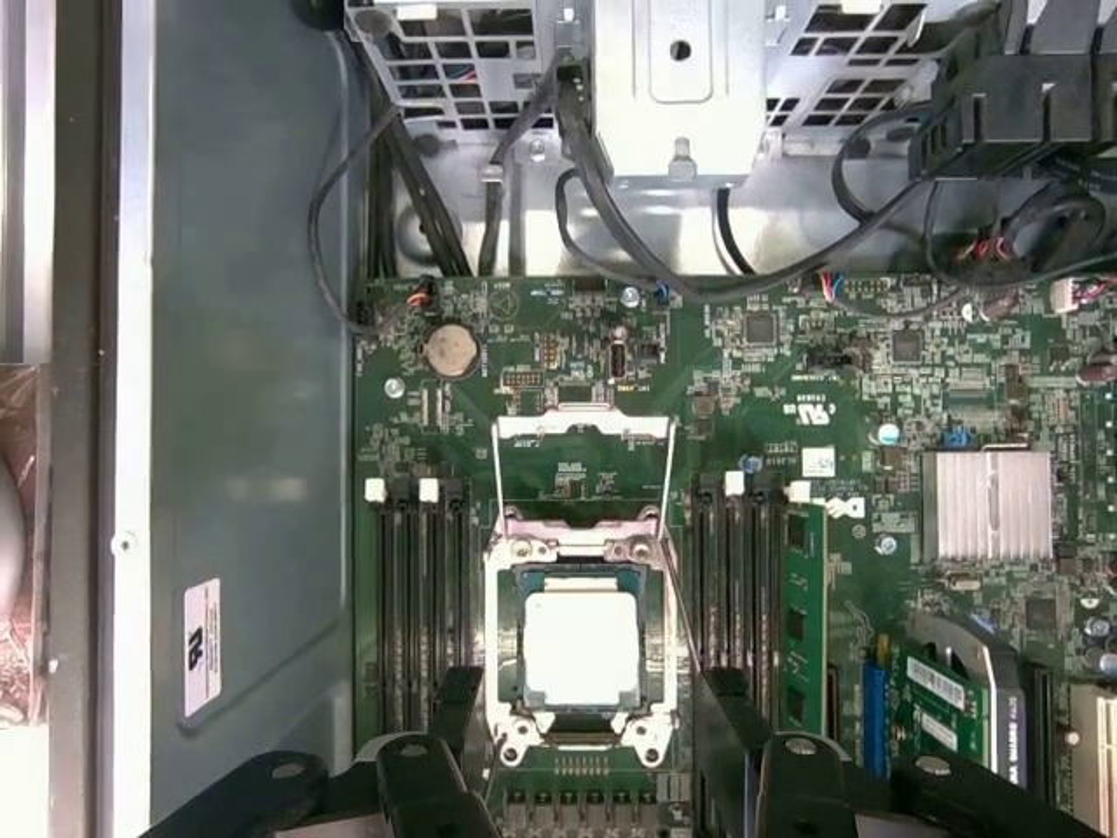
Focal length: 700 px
distance camera the finned heatsink
Give it in mm. Number only. -> 260
How far should the jaws open to grab the coin battery? Give it in mm. Number only. -> 22
What's the length of the vector from the cpu at column 580, row 645 to the coin battery at column 454, row 350? Give it in mm. Number only. -> 124
